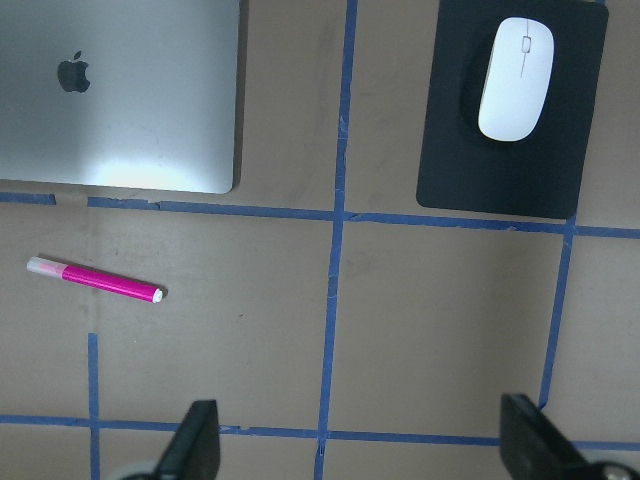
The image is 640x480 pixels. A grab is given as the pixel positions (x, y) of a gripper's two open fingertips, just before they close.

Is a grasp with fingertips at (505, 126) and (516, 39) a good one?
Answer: No

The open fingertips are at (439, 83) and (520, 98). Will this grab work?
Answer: No

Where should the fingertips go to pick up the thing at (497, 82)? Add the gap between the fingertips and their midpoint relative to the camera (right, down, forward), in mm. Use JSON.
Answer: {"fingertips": [[470, 75], [550, 90]], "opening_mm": 80, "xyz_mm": [178, -148, 444]}

